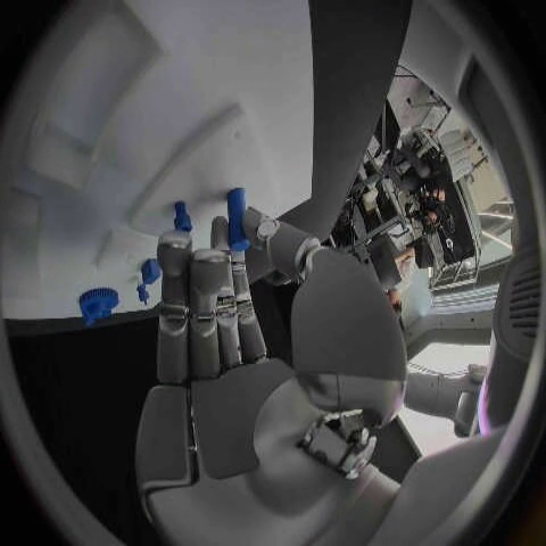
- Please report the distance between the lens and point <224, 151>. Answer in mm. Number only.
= 90
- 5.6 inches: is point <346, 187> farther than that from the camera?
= Yep
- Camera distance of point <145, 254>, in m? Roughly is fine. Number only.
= 0.13
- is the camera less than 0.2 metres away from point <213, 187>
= Yep
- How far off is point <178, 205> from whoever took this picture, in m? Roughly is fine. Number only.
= 0.10
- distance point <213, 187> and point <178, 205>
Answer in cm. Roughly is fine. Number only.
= 3
